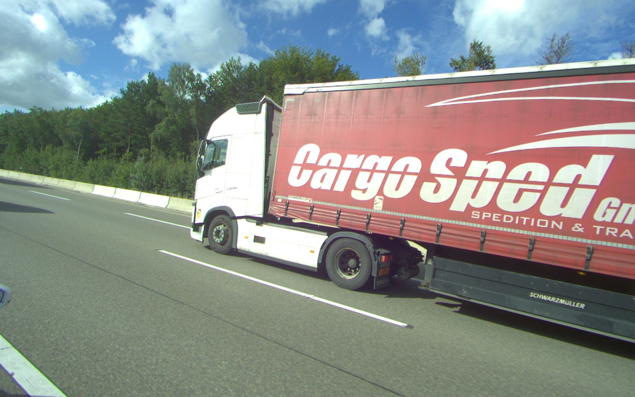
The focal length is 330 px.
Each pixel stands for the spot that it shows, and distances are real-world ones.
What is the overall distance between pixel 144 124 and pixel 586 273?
67.0 metres

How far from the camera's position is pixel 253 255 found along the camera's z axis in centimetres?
778

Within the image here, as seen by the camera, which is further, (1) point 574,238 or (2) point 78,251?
(2) point 78,251

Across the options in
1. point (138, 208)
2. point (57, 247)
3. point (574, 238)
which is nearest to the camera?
point (574, 238)

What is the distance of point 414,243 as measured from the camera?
7435mm

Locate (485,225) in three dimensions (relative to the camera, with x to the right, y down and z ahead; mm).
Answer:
(2645, 270, 5196)

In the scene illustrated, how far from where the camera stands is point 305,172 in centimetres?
708

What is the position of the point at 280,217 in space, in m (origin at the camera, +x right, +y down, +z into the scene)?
(-0.88, 0.23, 7.44)

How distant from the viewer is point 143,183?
4949cm

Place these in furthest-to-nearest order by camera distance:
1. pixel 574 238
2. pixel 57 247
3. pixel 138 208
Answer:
1. pixel 138 208
2. pixel 57 247
3. pixel 574 238

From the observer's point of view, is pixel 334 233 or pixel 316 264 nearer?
pixel 316 264

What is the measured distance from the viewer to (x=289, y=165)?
7362mm

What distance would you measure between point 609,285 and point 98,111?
88468 mm

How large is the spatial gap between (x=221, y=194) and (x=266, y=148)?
176 centimetres

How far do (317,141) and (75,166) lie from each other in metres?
76.0

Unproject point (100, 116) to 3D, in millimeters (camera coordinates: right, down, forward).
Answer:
(-48964, -19462, 73058)

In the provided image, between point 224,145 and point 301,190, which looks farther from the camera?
point 224,145

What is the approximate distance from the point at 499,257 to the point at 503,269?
0.69ft

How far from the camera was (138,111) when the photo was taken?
58.8 meters

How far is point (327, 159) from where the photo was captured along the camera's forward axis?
679cm

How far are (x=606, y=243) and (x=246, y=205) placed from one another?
6.71m

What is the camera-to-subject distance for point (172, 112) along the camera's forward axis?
192 feet

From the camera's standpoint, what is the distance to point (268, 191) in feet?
25.1
